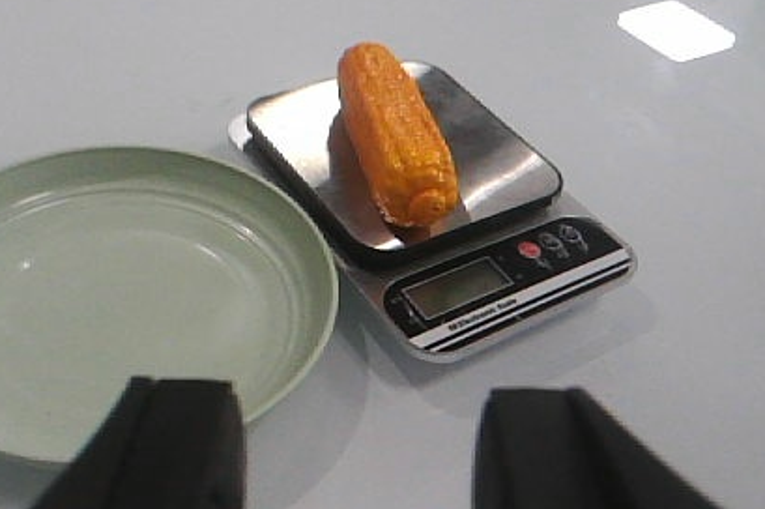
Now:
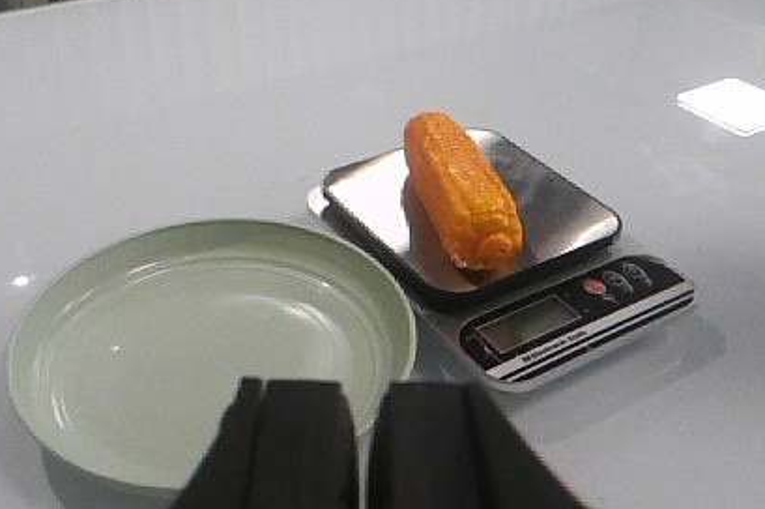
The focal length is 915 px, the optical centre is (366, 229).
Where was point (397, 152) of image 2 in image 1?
[330, 82]
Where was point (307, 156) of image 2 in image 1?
[233, 74]
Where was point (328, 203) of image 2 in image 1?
[251, 135]
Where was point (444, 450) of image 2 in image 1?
on the gripper
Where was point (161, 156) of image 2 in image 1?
[70, 62]
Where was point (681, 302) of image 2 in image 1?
[617, 271]
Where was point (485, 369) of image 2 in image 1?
[408, 337]
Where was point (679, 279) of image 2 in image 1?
[617, 246]
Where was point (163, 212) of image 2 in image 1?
[68, 129]
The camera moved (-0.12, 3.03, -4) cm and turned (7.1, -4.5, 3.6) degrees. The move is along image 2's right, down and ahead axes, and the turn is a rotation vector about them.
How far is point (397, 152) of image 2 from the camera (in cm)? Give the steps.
Same point in image 1: (330, 82)
Lens distortion: small
Without the rotation = (330, 82) rotated by (-7.1, 4.5, -3.6) degrees = (396, 197)
Disparity in y = 197 - 152 = 45 px
Pixels from centre = 197 - 229 = -32 px
Depth = (focal length * move down - pixels from centre * move ahead) / disparity = (915 * 3.03 - (-32) * (-4)) / 45 = (2772.45 - 128) / 45 = 2644.45 / 45 = 58.8 cm
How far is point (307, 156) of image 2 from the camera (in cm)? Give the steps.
Same point in image 1: (233, 74)
Lens distortion: small
Without the rotation = (233, 74) rotated by (-7.1, 4.5, -3.6) degrees = (301, 196)
Disparity in y = 196 - 156 = 40 px
Pixels from centre = 196 - 229 = -33 px
Depth = (focal length * move down - pixels from centre * move ahead) / disparity = (915 * 3.03 - (-33) * (-4)) / 40 = (2772.45 - 132) / 40 = 2640.45 / 40 = 66.0 cm
